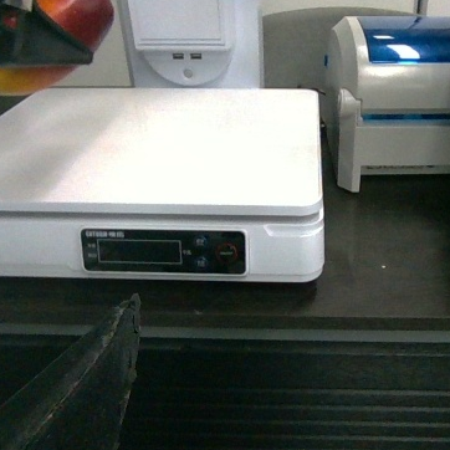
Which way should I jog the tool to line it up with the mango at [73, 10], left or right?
left
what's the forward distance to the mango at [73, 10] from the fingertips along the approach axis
approximately 27.5 cm
